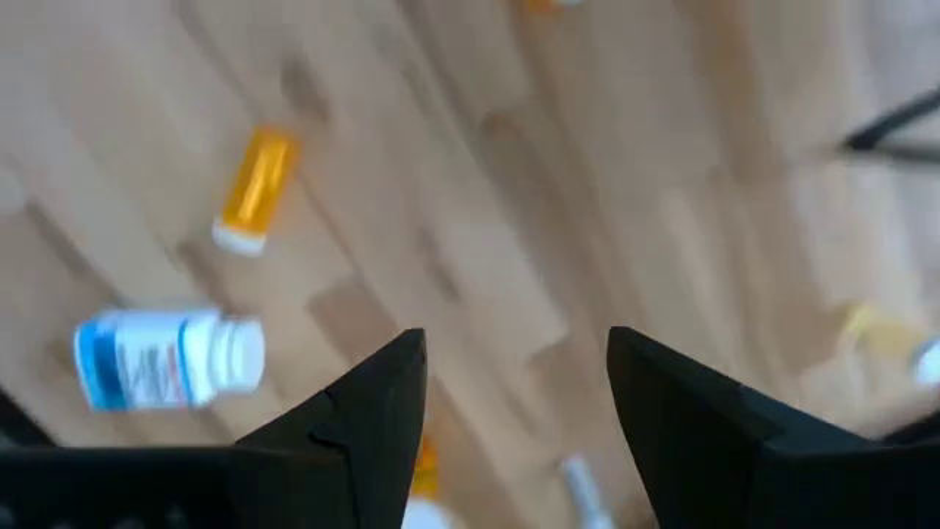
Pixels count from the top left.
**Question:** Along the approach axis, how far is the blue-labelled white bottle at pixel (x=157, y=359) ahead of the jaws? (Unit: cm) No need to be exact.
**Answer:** About 12 centimetres along the axis.

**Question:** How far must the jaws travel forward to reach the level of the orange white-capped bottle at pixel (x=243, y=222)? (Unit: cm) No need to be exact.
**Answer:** Something like 15 centimetres.

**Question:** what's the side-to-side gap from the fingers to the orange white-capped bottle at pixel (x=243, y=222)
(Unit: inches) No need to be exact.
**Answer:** It's 5 inches left.

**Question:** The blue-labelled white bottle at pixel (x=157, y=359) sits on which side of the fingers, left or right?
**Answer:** Confirmed: left.

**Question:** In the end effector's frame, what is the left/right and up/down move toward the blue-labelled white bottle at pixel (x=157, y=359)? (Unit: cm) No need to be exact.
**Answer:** It's 18 centimetres left and 7 centimetres down in the gripper's frame.

